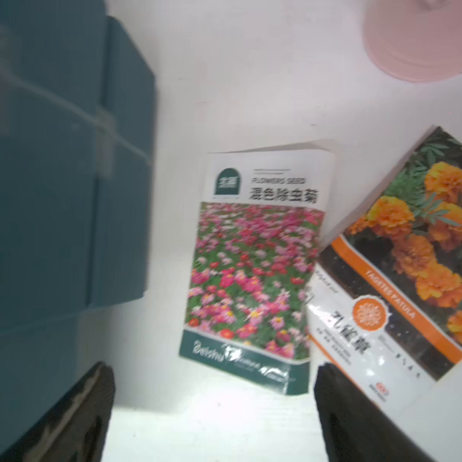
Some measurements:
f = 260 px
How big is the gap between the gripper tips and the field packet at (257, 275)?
Approx. 4.6 inches
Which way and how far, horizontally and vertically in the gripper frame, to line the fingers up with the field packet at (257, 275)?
Right by 1.5 inches / down by 1.3 inches
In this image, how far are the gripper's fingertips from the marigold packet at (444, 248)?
Approx. 7.6 inches
